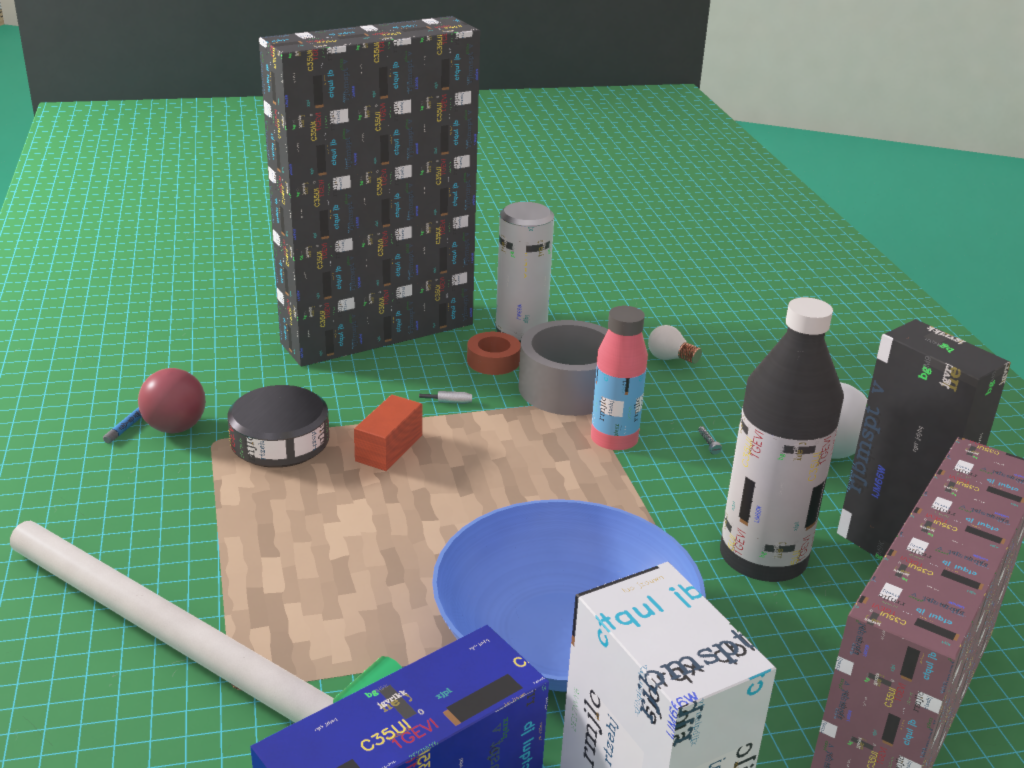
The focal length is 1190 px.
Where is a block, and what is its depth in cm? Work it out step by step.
Position in the image: (388, 432)
Edge pixels: (358, 461), (417, 402)
Size in the image = √((417 − 358)² + (461 − 402)²) = 83 px
Actual size ≈ 7.3 cm
Depth = focal length × actual size / size in the image = 1190 × 7.3 / 83 = 104.7 cm
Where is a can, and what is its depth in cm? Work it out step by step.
Position in the image: (523, 267)
Edge pixels: (498, 270), (550, 272)
Size in the image = √((550 − 498)² + (272 − 270)²) = 52 px
Actual size ≈ 5.1 cm
Depth = focal length × actual size / size in the image = 1190 × 5.1 / 52 = 116.7 cm
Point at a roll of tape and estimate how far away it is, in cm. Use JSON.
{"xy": [558, 379], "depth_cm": 107.8}
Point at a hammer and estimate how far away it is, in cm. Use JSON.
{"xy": [184, 627], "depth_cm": 80.6}
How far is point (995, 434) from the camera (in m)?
1.098
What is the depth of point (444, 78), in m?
1.085
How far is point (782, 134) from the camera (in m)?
3.881
